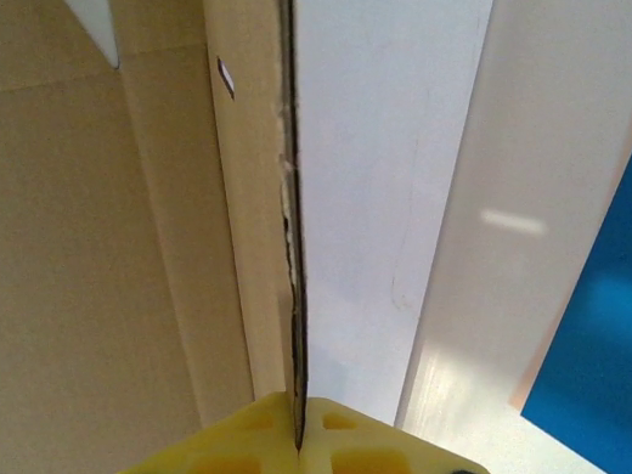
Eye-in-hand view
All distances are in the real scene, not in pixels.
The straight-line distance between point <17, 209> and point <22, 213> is 0.3 centimeters.
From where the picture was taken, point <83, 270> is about 23.4 centimeters away.
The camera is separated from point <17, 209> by 20.1 centimeters.
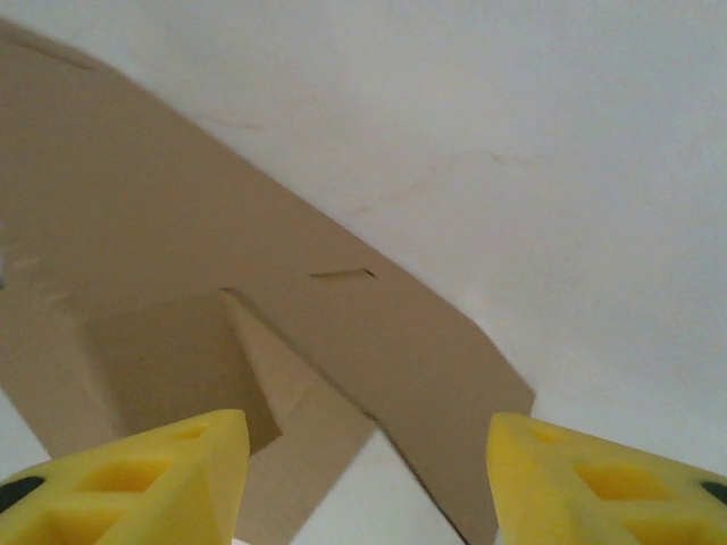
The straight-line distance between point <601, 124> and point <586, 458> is 28.7 centimeters.
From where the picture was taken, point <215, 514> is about 7.6 centimeters away.
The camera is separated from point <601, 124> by 29.5 centimeters.
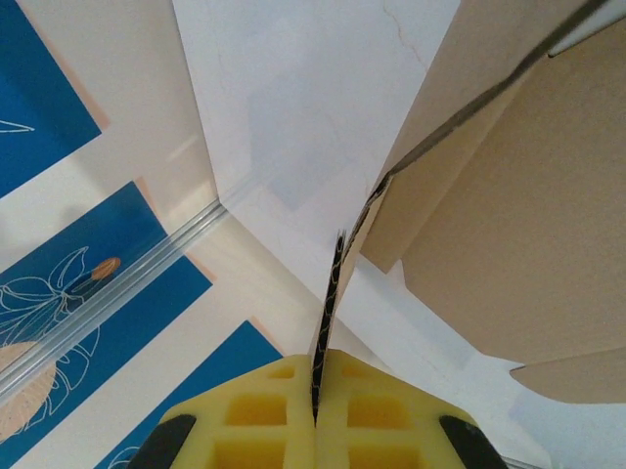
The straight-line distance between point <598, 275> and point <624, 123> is 10.9 centimeters.
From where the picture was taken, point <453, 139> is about 24.1 centimeters away.
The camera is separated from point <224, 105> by 48.4 centimeters.
